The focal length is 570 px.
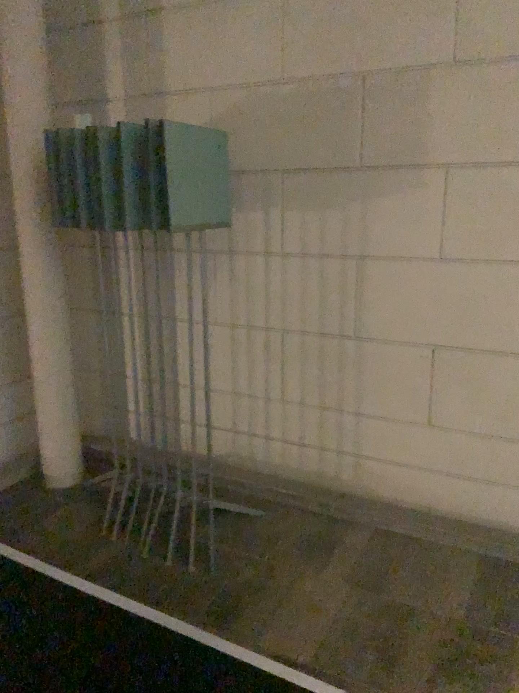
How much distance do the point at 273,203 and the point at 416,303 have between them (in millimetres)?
868

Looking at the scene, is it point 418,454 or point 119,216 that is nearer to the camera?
point 119,216

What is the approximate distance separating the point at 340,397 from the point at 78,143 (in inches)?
67.4

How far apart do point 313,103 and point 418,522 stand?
2.03 metres

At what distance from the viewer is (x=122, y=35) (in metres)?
3.07

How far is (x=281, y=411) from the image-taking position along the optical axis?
3135 mm

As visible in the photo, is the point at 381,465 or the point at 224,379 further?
the point at 224,379

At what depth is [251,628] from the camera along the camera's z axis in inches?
81.9

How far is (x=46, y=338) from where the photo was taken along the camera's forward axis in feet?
9.81

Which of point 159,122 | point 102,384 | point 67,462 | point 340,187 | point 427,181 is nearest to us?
point 159,122

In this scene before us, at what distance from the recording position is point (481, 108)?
2.37 metres

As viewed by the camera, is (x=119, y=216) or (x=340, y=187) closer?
(x=119, y=216)

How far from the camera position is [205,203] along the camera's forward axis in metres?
2.40

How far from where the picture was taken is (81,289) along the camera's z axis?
11.3 feet

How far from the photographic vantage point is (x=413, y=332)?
2703mm

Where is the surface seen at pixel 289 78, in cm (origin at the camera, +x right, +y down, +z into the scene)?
(15, -123, 271)

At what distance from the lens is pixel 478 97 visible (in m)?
2.36

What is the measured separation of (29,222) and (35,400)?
3.14 ft

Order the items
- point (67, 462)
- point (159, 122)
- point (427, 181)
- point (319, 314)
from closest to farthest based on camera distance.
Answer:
point (159, 122) → point (427, 181) → point (319, 314) → point (67, 462)

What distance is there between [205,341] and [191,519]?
0.97 metres

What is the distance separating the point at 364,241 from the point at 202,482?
61.2 inches

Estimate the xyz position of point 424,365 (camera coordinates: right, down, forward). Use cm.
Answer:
(78, 13, 271)

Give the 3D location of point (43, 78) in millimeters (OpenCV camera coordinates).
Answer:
(-1028, -1242, 2746)
